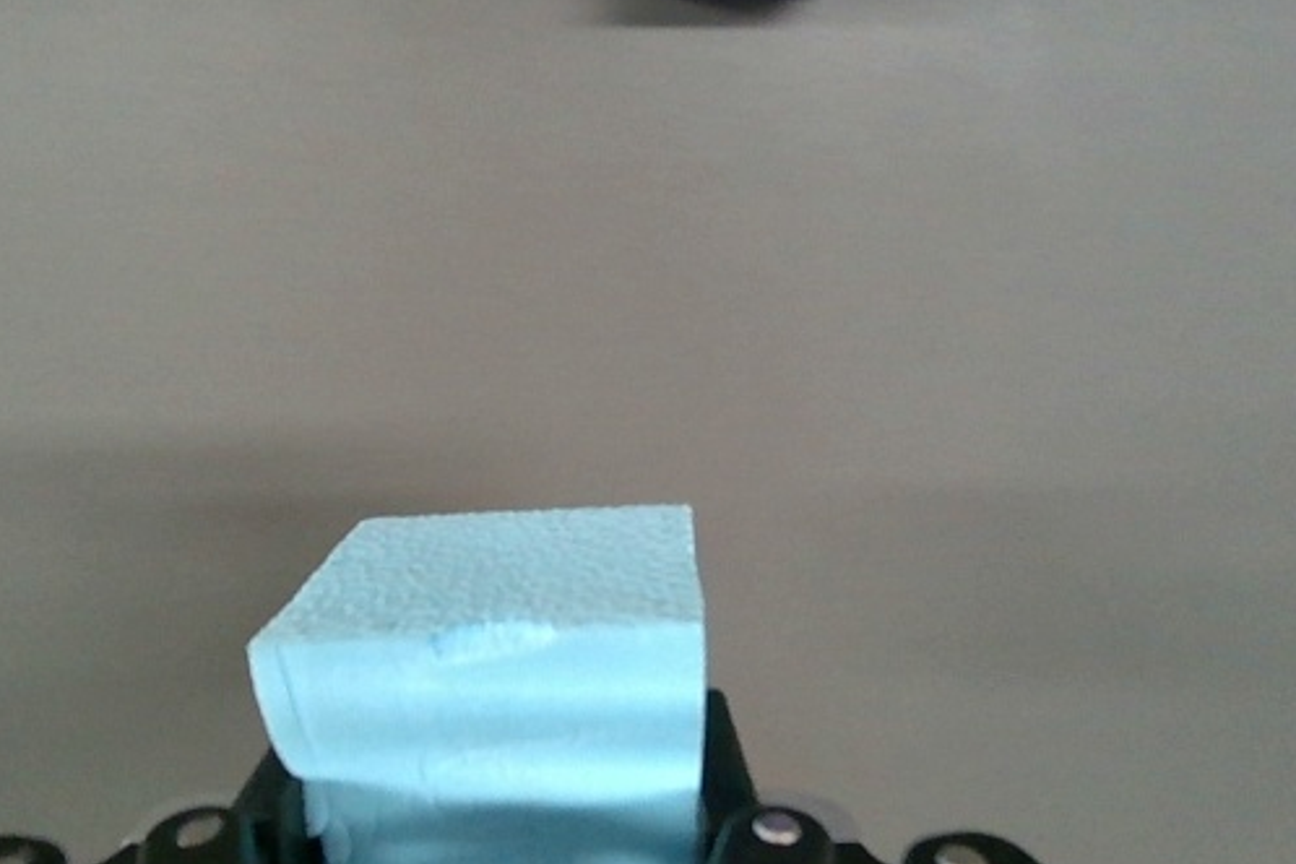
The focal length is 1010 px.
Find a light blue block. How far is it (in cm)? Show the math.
Position in the image: (480, 683)
Edge pixels: (287, 763), (698, 763)
Apparent size = 698 − 287 = 411 px
Physical size ≈ 5.5 cm
Distance from the camera = focal length × physical size / apparent size = 1010 × 5.5 / 411 = 13.5 cm
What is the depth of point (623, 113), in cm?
36.9
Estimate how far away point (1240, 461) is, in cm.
39.1
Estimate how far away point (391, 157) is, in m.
0.373
